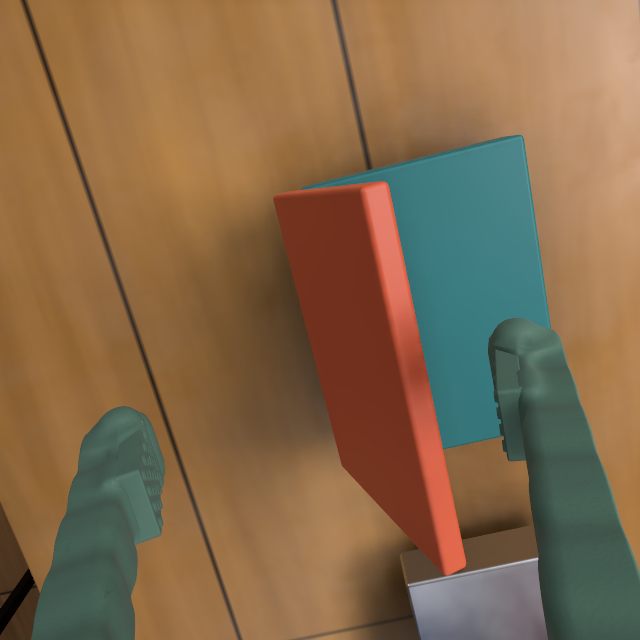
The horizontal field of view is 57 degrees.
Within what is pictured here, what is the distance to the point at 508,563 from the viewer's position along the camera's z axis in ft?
1.01

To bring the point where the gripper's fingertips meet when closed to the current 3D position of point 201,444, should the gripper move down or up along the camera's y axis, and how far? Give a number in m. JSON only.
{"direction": "down", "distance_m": 0.047}

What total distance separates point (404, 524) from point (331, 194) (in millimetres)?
132

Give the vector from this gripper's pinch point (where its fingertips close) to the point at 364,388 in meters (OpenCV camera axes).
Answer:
(0.017, 0.003, 0.055)

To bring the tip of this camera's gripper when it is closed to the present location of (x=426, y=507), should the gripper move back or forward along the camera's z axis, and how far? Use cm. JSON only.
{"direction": "forward", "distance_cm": 3.3}

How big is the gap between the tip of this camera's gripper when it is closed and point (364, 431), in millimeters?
78

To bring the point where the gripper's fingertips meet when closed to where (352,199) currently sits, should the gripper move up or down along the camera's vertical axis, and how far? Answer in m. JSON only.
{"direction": "up", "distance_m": 0.061}

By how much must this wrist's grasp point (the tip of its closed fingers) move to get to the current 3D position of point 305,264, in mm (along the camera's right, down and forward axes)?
(-7, -47, 77)

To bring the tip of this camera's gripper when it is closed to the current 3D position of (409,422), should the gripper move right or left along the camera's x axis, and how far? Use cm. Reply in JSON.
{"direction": "right", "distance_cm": 2.9}

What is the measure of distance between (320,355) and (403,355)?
0.289 feet

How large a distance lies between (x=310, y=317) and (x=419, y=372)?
87 mm

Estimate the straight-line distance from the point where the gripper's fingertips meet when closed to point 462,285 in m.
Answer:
0.12

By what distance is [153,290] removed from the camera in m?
0.31

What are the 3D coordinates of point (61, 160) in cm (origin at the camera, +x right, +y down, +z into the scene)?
(-12.8, -7.9, 29.3)

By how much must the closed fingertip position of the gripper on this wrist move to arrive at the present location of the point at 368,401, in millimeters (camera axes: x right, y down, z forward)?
(18, 8, 56)

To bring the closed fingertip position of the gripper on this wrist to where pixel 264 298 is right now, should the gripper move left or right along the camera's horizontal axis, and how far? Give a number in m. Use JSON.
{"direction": "left", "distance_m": 0.030}

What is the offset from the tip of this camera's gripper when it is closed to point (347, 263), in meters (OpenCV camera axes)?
(0.009, -0.043, 0.030)

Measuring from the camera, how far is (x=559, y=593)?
2.93 inches

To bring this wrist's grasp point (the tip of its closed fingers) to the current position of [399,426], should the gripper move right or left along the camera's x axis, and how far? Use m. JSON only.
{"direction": "right", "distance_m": 0.027}

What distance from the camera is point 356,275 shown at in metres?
0.20
